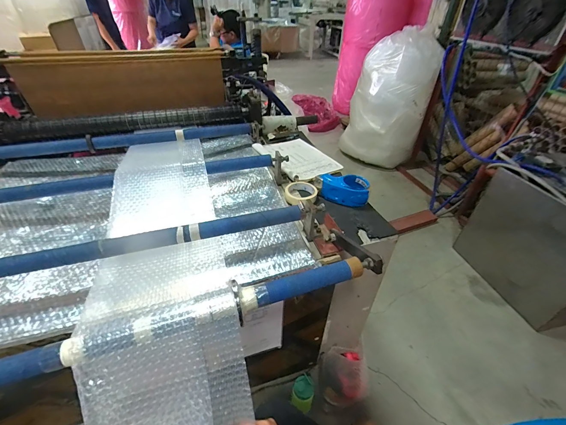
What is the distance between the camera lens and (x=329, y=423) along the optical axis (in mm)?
1006

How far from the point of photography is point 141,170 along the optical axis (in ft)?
2.416

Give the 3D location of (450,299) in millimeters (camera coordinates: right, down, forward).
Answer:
(863, 450, 1420)

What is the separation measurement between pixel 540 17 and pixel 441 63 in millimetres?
486

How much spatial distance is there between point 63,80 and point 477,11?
2110mm

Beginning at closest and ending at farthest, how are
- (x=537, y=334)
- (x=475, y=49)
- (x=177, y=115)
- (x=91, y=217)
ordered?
(x=91, y=217) → (x=177, y=115) → (x=537, y=334) → (x=475, y=49)

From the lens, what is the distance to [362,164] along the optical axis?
100.29 inches

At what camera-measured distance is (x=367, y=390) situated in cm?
102.6

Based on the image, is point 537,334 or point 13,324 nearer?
point 13,324

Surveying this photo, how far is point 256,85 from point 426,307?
1.332m

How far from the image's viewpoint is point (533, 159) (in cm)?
133.0

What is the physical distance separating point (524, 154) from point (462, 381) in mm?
1130

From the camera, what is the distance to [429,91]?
6.546ft

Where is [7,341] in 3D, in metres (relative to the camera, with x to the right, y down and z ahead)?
(-0.478, 0.224, 0.478)

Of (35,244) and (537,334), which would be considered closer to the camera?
(35,244)

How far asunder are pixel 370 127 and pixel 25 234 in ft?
7.586

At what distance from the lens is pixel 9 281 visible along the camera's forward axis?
0.566 m

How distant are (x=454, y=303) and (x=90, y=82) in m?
1.881

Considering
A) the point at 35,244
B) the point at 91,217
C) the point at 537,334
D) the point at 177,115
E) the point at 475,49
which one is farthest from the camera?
the point at 475,49

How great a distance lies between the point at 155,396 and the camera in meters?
0.402

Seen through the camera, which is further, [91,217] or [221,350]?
[91,217]

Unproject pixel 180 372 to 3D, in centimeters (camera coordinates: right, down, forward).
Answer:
(-15.2, 23.7, 40.6)

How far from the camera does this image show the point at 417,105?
6.910 feet
